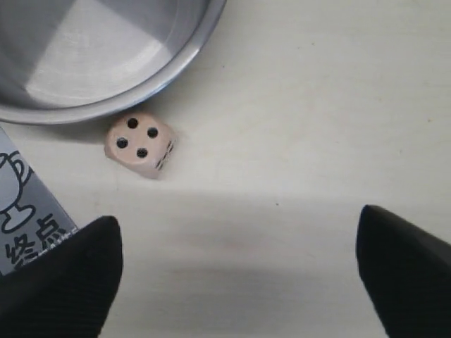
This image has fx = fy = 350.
If this photo were cropped to just its left half, would most of the die near [139, 141] survive the crop?
Yes.
Suppose the cup drawing and a cup placed at the exact middle of the image trade positions. Which way does the cup drawing travel, right or left?
Right.
In image pixel coordinates, with x growing rightward, does the cup drawing have a smaller x value than the die near [139, 141]?
Yes.
